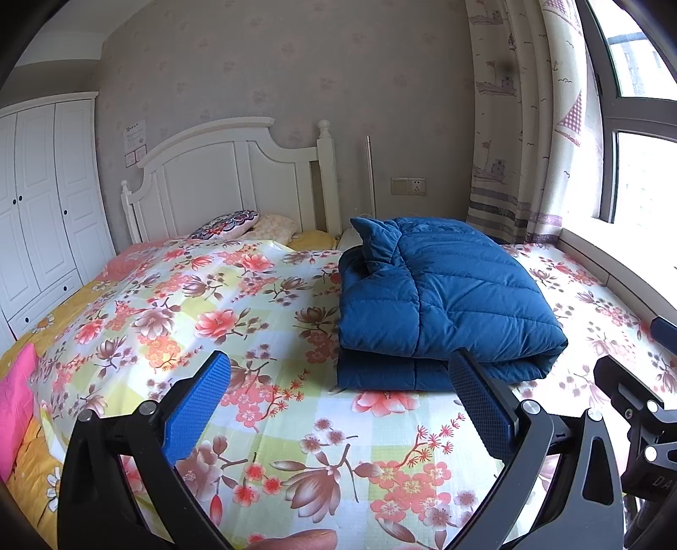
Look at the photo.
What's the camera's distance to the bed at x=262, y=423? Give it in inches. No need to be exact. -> The bed at x=262, y=423 sits about 9 in away.
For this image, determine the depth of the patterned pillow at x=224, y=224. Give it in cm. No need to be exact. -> 99 cm or so.
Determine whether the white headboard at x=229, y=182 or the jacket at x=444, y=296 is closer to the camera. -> The jacket is nearer the lens.
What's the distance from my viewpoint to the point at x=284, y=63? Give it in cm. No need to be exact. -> Estimated at 93 cm.
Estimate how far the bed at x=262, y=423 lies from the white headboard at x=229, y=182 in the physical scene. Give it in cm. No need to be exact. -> That's roughly 127 cm.
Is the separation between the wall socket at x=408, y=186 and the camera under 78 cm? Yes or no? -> no
